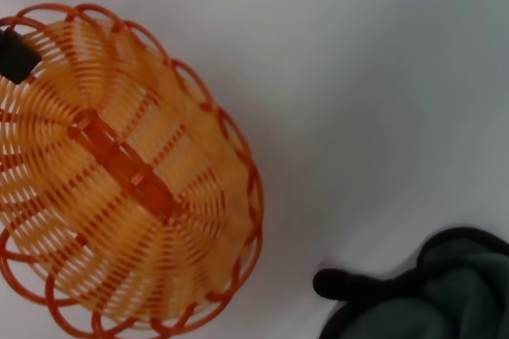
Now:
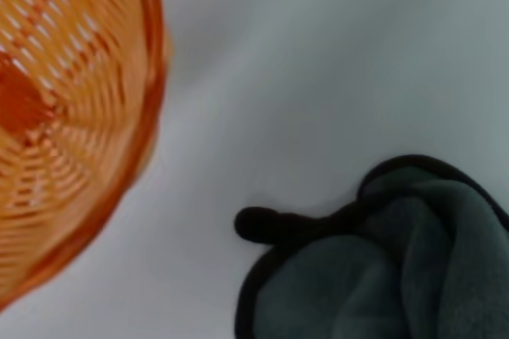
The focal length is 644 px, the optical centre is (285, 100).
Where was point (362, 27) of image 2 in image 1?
[420, 116]
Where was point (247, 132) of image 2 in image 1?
[322, 203]
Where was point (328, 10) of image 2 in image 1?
[391, 101]
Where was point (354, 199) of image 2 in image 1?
[415, 265]
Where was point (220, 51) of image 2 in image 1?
[300, 134]
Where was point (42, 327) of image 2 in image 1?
out of view
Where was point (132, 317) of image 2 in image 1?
out of view
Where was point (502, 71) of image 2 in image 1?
out of view
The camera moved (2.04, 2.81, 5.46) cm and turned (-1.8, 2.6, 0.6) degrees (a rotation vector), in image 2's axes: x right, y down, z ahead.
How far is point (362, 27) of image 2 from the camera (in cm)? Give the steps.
Match in image 1: (420, 116)
Lens distortion: small
Without the rotation = (420, 116) rotated by (1.8, -2.6, -0.6) degrees = (390, 94)
Parallax in y = 94 − 27 = 67 px
Pixels from centre = 94 − 100 = -6 px
Depth = (focal length × move down − pixels from centre × move ahead) / parallax = (644 × 2.81 − (-6) × 5.46) / 67 = (1809.64 − (-32.76)) / 67 = 1842.4 / 67 = 27.5 cm
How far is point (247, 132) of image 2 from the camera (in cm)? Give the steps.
Match in image 1: (322, 203)
Lens distortion: small
Without the rotation = (322, 203) rotated by (1.8, -2.6, -0.6) degrees = (294, 182)
Parallax in y = 182 − 132 = 50 px
Pixels from centre = 182 − 100 = 82 px
Depth = (focal length × move down − pixels from centre × move ahead) / parallax = (644 × 2.81 − 82 × 5.46) / 50 = (1809.64 − 447.72) / 50 = 1361.92 / 50 = 27.2 cm
